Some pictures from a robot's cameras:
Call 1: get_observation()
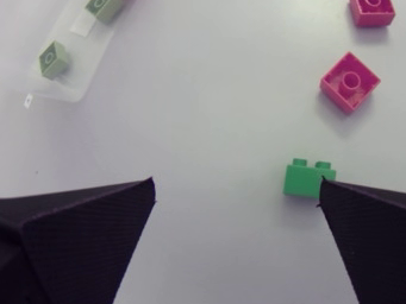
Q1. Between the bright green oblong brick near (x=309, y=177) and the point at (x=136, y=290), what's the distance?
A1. 18.8 centimetres.

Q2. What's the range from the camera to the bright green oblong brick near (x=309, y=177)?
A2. 15.7 centimetres.

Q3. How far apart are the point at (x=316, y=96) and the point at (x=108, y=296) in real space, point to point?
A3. 18.4 centimetres.

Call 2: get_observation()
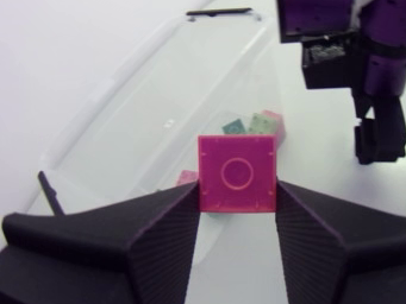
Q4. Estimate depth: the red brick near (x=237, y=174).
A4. 10.3 centimetres.

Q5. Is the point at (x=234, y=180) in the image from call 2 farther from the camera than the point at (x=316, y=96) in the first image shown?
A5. No.

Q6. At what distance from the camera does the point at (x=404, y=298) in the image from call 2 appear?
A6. 3.0 centimetres.

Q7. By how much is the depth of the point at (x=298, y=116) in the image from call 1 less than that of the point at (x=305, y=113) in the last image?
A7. 18.2 centimetres.

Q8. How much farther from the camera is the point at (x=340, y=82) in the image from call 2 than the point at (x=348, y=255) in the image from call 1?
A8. 12.5 centimetres.

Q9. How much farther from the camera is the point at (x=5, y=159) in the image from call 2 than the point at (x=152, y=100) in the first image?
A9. 29.2 centimetres.

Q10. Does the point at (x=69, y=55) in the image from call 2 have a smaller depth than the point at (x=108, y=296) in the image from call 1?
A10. No.

